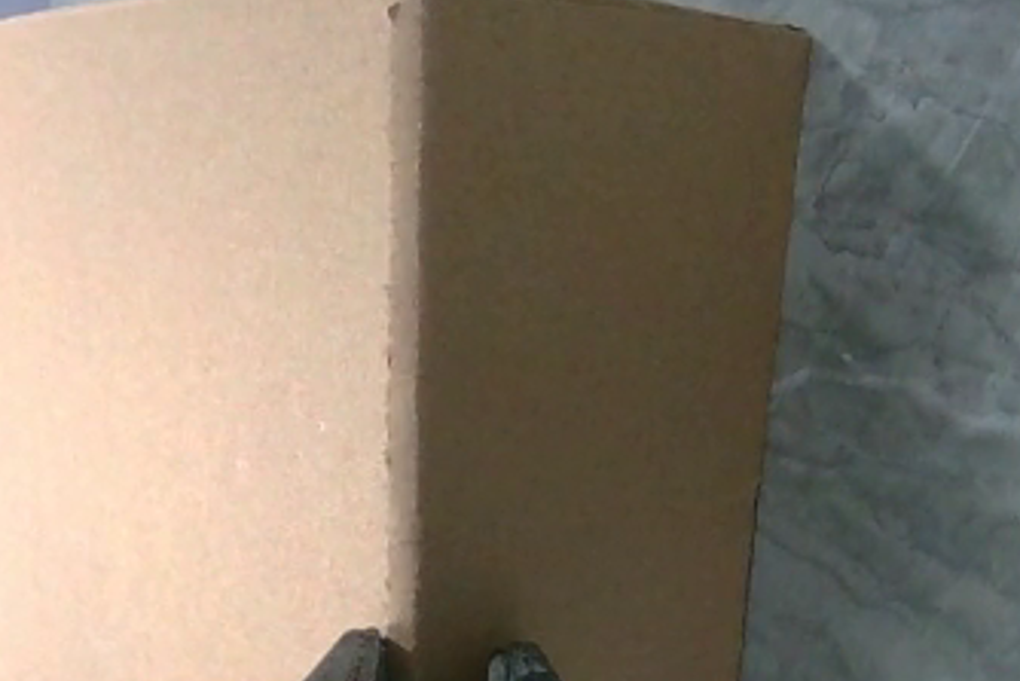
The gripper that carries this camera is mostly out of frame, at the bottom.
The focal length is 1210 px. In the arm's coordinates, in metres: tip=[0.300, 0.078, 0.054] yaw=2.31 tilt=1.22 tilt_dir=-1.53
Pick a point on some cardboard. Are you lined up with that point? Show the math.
Cardboard: at (200, 316)
Spot straight below the gripper: (607, 630)
Error right in the image ≈ -0.052 m
Error up in the image ≈ 0.038 m
Image right, in the arm's axes = (cos(yaw), sin(yaw)) = (cos(2.31), sin(2.31)) = (-0.674, 0.739)
Image up, in the arm's axes = (-sin(yaw), cos(yaw)) = (-0.739, -0.674)
Move = error right × image right + error up × image up = -0.052 × (-0.674, 0.739) + 0.038 × (-0.739, -0.674) = (0.007, -0.064) m
New position = tip + move = (0.300, 0.078) + (0.007, -0.064) = (0.307, 0.014) m
Length of the move = √(0.007² + (-0.064)²) = 0.064 m
Lined up (within 0.02 m)? 0.064 ≥ 0.02, so no
